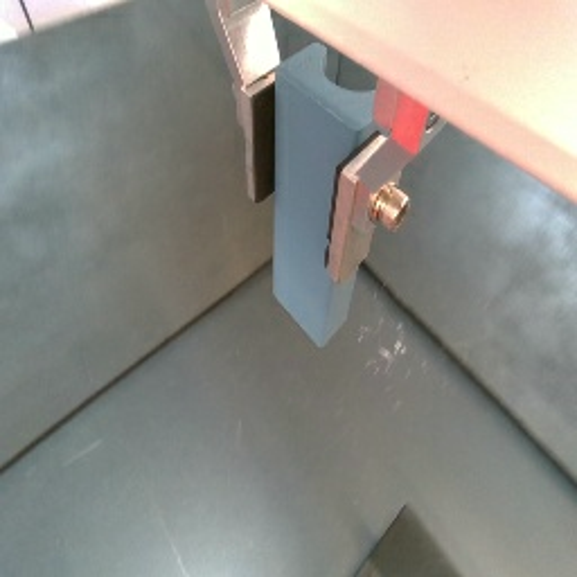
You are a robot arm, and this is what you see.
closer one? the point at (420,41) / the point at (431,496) The point at (420,41)
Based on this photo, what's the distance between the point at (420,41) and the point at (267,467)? 25 centimeters
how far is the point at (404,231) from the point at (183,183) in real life 21 centimeters
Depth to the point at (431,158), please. 33 centimeters
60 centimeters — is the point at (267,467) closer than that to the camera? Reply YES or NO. YES
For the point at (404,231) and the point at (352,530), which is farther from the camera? The point at (404,231)
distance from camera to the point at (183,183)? 32 centimeters
